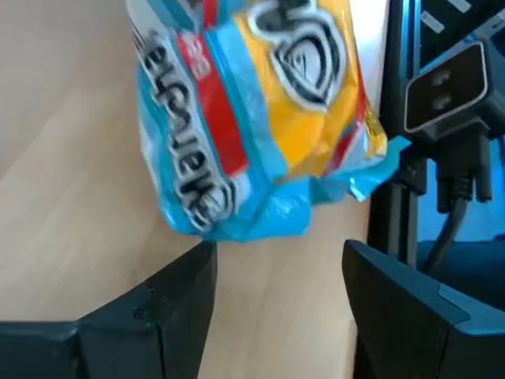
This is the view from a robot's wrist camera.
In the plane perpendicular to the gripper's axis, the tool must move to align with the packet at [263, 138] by 0.6 centimetres to the left and 4.0 centimetres up.
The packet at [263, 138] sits 8.3 centimetres from the camera.
